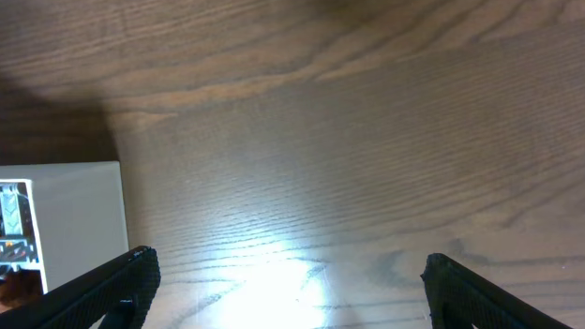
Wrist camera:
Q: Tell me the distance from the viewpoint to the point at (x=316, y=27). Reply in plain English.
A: Maybe 28 centimeters.
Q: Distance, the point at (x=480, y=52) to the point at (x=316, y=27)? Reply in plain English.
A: approx 15 centimeters
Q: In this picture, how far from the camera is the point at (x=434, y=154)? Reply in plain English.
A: I'd estimate 29 centimeters.
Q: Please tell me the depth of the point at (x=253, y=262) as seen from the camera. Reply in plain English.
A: Maybe 32 centimeters.
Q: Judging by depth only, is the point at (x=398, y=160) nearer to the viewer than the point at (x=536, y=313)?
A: No.
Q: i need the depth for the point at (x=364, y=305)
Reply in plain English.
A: Roughly 32 centimeters from the viewpoint.
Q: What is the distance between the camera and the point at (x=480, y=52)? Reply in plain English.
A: The point at (x=480, y=52) sits about 28 centimeters away.
